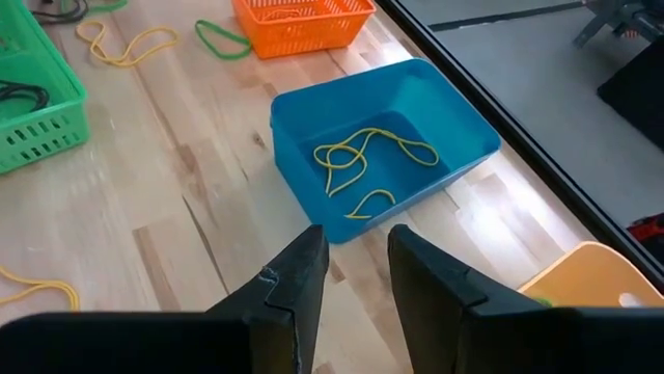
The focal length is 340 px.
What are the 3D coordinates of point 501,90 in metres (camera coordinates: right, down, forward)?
(0.979, -0.530, 1.919)

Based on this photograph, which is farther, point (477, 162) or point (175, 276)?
point (477, 162)

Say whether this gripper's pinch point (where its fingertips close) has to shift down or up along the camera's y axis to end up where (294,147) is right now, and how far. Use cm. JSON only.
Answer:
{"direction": "up", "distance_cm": 4.6}

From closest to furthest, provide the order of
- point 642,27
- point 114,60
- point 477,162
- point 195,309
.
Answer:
point 195,309 → point 477,162 → point 114,60 → point 642,27

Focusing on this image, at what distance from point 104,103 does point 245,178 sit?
0.151 metres

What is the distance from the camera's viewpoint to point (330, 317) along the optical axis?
25.8 centimetres

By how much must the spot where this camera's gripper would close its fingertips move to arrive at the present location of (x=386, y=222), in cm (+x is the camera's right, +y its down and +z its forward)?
(4.1, 1.7, 20.4)

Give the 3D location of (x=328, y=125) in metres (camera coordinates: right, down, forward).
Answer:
(-0.002, -0.059, 0.342)

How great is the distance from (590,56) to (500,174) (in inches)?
107.89

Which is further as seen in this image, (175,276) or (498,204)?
(498,204)

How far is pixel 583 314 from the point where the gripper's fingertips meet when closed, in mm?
74

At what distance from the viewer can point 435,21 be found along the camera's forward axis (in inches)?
84.52

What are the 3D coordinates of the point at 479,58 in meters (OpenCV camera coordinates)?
(0.908, -0.760, 2.041)

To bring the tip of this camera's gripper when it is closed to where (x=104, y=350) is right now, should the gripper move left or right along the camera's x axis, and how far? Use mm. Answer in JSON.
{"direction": "left", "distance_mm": 34}

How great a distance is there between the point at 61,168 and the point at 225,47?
0.208 m

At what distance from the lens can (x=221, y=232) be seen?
0.274 metres

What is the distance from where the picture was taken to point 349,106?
0.338 m

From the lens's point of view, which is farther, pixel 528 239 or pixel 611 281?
pixel 528 239

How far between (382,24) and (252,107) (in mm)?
252

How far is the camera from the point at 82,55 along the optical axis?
1.096ft

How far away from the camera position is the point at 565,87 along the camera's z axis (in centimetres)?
209.4

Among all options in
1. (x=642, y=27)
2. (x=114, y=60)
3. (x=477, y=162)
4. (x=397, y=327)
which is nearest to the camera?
(x=397, y=327)

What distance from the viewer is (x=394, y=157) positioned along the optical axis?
0.353 m

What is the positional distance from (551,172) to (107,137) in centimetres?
45.6

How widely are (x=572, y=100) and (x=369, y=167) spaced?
2.281m

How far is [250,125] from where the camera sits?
33.6cm

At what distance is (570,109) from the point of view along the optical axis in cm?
198.3
